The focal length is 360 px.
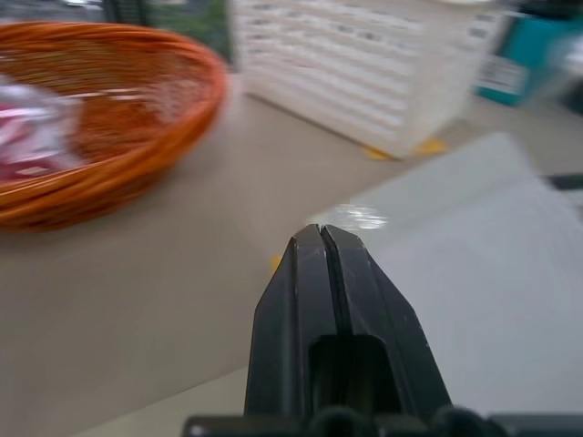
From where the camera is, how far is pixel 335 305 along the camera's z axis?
63 millimetres

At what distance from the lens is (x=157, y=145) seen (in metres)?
0.195

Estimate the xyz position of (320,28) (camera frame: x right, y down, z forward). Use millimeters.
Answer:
(24, -156, 290)

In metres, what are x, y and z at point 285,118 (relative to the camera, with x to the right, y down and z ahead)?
(-0.005, -0.093, 0.328)

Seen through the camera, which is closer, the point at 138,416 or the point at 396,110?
the point at 138,416

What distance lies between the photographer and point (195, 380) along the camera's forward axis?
0.148 meters

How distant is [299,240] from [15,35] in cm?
31.7

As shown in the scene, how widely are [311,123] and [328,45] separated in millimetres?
66

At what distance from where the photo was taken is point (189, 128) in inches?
8.26

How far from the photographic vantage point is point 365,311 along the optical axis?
0.206 feet

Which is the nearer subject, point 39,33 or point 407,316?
point 407,316

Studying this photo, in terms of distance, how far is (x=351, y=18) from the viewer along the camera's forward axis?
27.0 centimetres

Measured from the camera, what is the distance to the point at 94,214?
20.5cm

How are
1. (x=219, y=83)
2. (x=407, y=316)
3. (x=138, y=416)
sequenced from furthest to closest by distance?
(x=219, y=83) → (x=138, y=416) → (x=407, y=316)

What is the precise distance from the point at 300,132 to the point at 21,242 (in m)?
0.213

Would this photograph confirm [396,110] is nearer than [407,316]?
No

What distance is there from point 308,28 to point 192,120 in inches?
5.93

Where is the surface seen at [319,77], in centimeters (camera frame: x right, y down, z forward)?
(2.4, -12.4, 31.0)

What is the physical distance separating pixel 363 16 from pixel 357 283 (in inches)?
10.16

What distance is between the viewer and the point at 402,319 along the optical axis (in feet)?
0.207

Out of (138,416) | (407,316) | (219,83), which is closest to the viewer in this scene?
(407,316)

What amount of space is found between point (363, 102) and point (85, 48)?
0.768 feet

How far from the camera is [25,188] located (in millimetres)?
168
